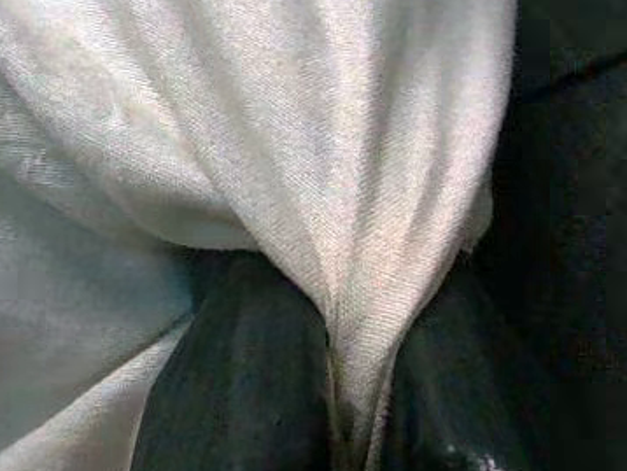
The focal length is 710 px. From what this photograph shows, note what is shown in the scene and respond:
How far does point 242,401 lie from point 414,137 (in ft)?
0.113

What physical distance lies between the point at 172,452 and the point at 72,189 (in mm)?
36

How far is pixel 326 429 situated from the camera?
66 millimetres

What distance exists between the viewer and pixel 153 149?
0.249 feet

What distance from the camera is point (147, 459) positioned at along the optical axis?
6.4 cm

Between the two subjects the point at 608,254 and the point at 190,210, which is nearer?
the point at 190,210

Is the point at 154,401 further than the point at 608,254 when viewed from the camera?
No

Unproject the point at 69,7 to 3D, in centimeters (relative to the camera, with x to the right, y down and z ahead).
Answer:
(-2.9, -2.7, 8.0)

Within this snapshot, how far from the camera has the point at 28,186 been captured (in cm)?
8.4

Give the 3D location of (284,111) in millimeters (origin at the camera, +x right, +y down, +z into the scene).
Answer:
(-3, -14, 78)

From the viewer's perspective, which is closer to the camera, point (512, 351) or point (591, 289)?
point (512, 351)

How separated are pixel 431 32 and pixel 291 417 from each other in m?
0.050

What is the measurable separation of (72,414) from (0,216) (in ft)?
0.097

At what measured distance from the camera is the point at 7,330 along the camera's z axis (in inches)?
3.78

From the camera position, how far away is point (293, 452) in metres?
0.063

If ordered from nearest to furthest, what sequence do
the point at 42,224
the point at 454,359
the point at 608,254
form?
1. the point at 454,359
2. the point at 42,224
3. the point at 608,254

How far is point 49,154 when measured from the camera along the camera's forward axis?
81 mm

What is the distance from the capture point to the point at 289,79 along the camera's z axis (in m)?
0.079

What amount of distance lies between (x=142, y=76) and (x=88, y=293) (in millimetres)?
33

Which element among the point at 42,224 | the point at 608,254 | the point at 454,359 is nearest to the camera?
the point at 454,359

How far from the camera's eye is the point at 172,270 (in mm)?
93

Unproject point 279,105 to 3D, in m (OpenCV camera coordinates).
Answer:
(-0.004, -0.014, 0.078)
